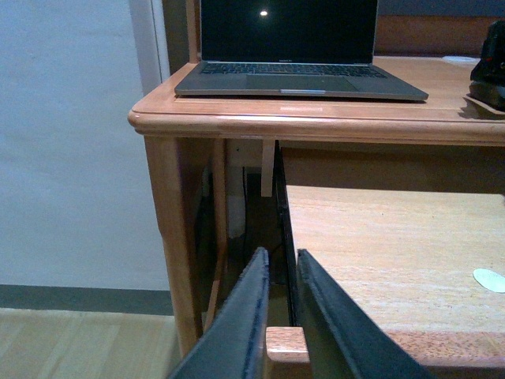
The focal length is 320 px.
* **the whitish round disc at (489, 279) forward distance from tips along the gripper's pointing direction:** 0.099 m.
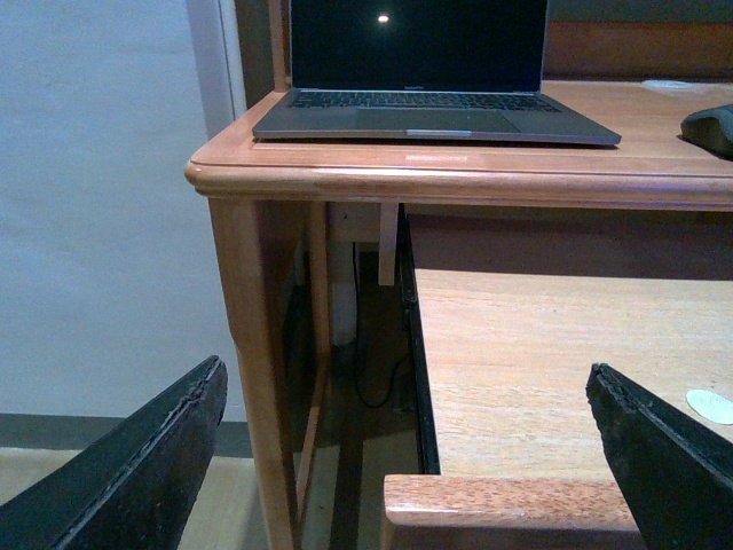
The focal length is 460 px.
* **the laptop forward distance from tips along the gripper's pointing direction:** 0.387 m.
